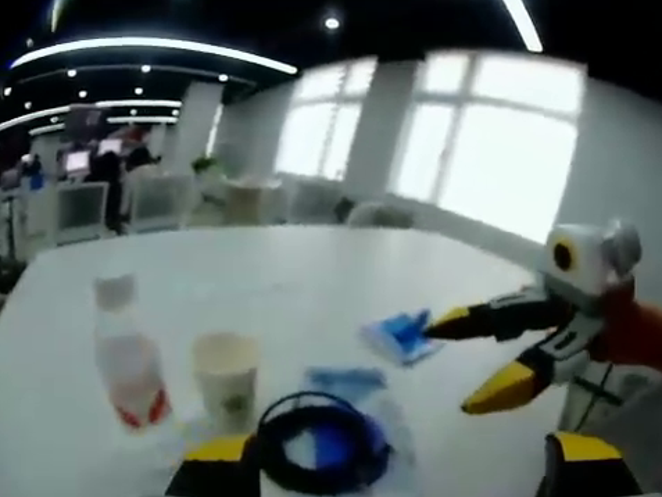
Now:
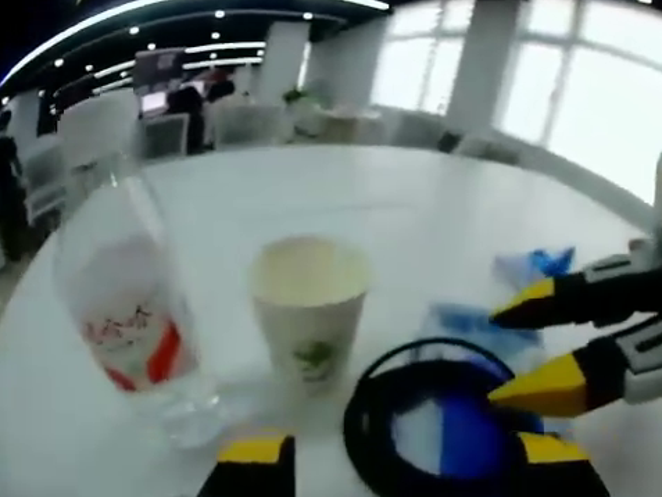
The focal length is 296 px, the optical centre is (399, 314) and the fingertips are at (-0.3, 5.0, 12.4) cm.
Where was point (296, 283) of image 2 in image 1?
[219, 360]
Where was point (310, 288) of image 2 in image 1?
[228, 363]
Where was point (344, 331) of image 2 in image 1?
[249, 390]
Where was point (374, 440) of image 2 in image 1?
[274, 455]
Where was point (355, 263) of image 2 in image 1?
[253, 346]
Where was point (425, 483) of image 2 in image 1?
[310, 475]
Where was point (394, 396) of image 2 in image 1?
[283, 429]
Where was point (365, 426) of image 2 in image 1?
[267, 448]
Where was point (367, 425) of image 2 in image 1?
[268, 447]
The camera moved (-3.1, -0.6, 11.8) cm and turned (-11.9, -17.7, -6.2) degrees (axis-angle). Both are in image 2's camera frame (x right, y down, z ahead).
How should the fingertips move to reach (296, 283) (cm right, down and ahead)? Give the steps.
Match in image 1: (219, 360)
Lens distortion: too large to triangulate
Estimated depth: about 13.9 cm
Right of the camera: about -5.1 cm
Down from the camera: about -1.5 cm
Offset = (right, down, depth) - fingertips = (-5.1, -1.5, 13.9) - (-0.3, 5.0, 12.4) = (-4.8, -6.5, 1.5) cm
Between the fingers? no
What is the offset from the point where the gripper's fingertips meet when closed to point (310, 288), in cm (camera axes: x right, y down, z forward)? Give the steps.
Match in image 1: (228, 363)
Lens distortion: too large to triangulate
Estimated depth: about 13.9 cm
Right of the camera: about -4.4 cm
Down from the camera: about -1.3 cm
Offset = (right, down, depth) - fingertips = (-4.4, -1.3, 13.9) - (-0.3, 5.0, 12.4) = (-4.1, -6.3, 1.5) cm
Between the fingers? no
